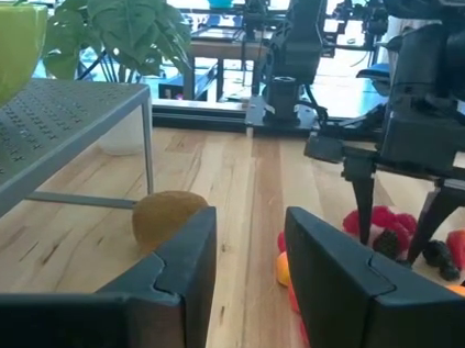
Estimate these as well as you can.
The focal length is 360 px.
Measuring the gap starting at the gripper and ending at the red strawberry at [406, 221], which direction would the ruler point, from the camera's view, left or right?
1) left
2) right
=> 2) right
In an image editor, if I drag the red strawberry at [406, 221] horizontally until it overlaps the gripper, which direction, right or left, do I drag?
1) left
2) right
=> 1) left
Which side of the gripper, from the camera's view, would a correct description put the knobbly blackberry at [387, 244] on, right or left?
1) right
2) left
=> 1) right
